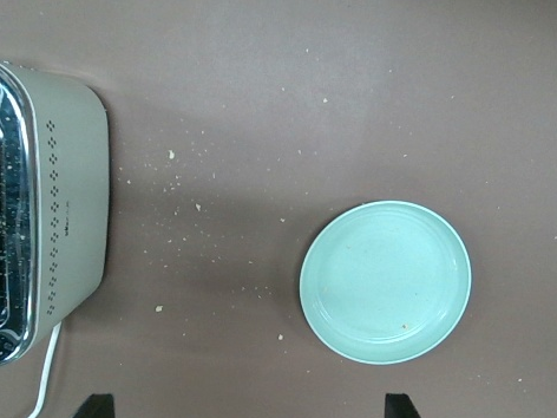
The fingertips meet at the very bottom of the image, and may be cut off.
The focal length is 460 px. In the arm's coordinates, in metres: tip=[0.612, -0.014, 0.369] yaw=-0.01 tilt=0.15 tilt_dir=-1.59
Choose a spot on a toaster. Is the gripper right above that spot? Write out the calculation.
Toaster: pixel (5, 142)
Going straight down, the gripper lands at: (270, 207)
Gap right in the image ~ -0.186 m
Gap up in the image ~ 0.088 m
Image right, in the arm's axes = (cos(yaw), sin(yaw)) = (cos(-0.01), sin(-0.01)) = (1.000, -0.010)
Image up, in the arm's axes = (-sin(yaw), cos(yaw)) = (0.010, 1.000)
Move = gap right * image right + gap up * image up = -0.186 * (1.000, -0.010) + 0.088 * (0.010, 1.000) = (-0.185, 0.090) m
New position = tip + move = (0.612, -0.014) + (-0.185, 0.090) = (0.427, 0.076) m
Length of the move = sqrt((-0.185)**2 + 0.090**2) = 0.206 m
Lined up (within 0.02 m)? 0.206 >= 0.02, so no
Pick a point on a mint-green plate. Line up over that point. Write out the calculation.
Mint-green plate: pixel (385, 279)
Going straight down, the gripper lands at: (270, 207)
Gap right in the image ~ 0.133 m
Gap up in the image ~ -0.088 m
Image right, in the arm's axes = (cos(yaw), sin(yaw)) = (cos(-0.01), sin(-0.01)) = (1.000, -0.010)
Image up, in the arm's axes = (-sin(yaw), cos(yaw)) = (0.010, 1.000)
Move = gap right * image right + gap up * image up = 0.133 * (1.000, -0.010) + (-0.088) * (0.010, 1.000) = (0.132, -0.089) m
New position = tip + move = (0.612, -0.014) + (0.132, -0.089) = (0.744, -0.103) m
Length of the move = sqrt(0.132**2 + (-0.089)**2) = 0.159 m
Lined up before the move (within 0.02 m)? 0.159 >= 0.02, so no
